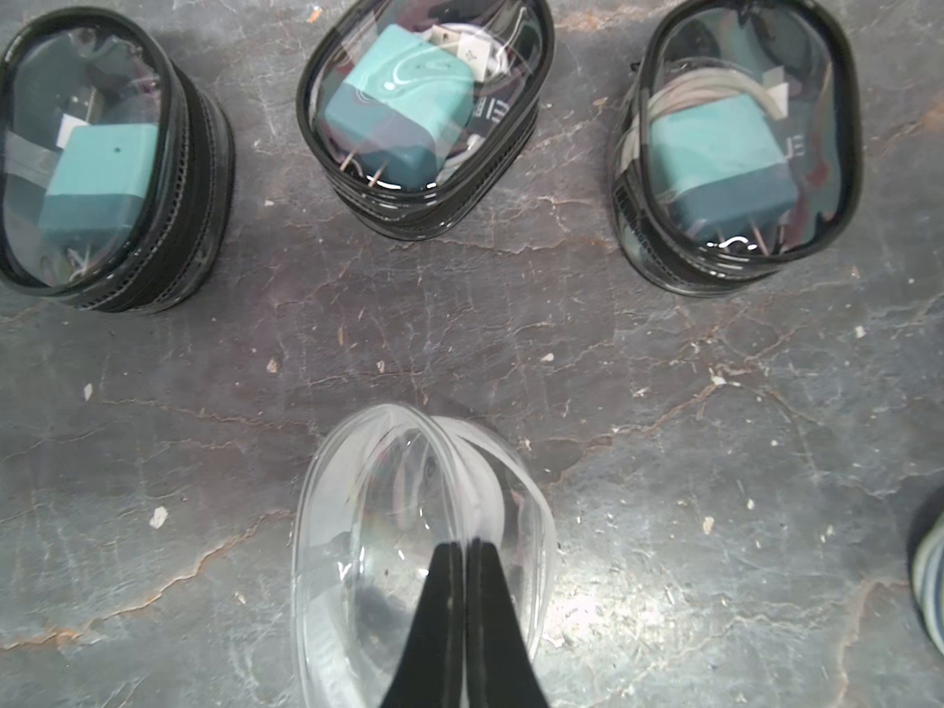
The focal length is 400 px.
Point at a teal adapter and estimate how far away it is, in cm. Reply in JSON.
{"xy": [397, 111], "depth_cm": 14.4}
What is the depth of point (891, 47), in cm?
18.5
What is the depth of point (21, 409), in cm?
17.0
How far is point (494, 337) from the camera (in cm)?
17.1
